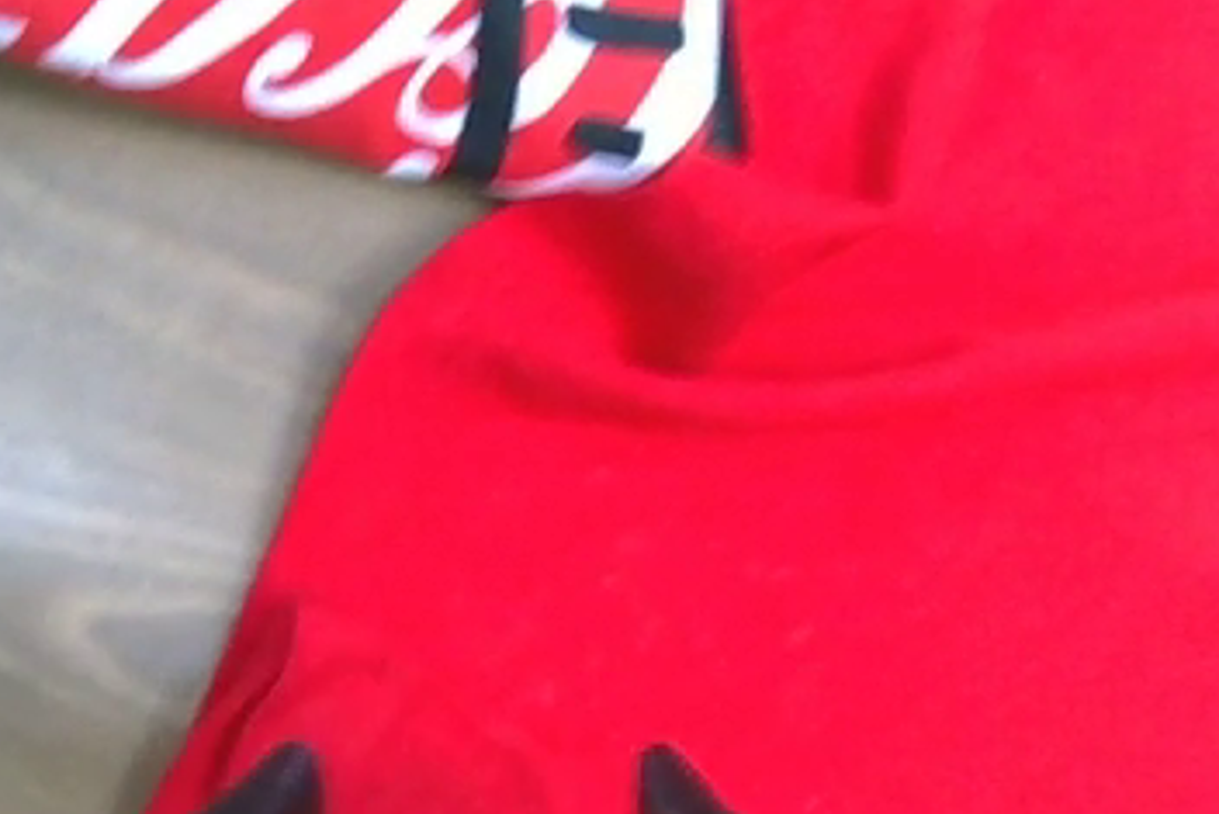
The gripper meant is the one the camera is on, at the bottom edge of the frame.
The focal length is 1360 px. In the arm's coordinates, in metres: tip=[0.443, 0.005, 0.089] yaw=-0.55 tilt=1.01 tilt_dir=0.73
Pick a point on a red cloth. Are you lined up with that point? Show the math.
Red cloth: at (1078, 469)
Going straight down, the gripper lands at: (307, 755)
Offset right in the image ≈ 0.158 m
Offset up in the image ≈ 0.054 m
Image right, in the arm's axes = (cos(yaw), sin(yaw)) = (cos(-0.55), sin(-0.55)) = (0.853, -0.523)
Image up, in the arm's axes = (-sin(yaw), cos(yaw)) = (0.523, 0.853)
Move = offset right × image right + offset up × image up = 0.158 × (0.853, -0.523) + 0.054 × (0.523, 0.853) = (0.163, -0.037) m
New position = tip + move = (0.443, 0.005) + (0.163, -0.037) = (0.606, -0.032) m
Length of the move = √(0.163² + (-0.037)²) = 0.167 m
Lined up (within 0.02 m)? 0.167 ≥ 0.02, so no
